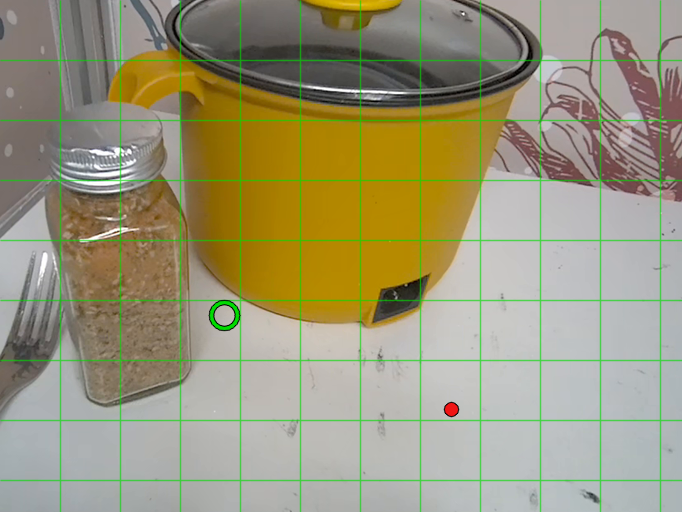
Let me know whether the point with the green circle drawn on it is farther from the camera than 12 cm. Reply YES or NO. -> YES
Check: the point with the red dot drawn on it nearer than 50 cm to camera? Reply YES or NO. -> YES
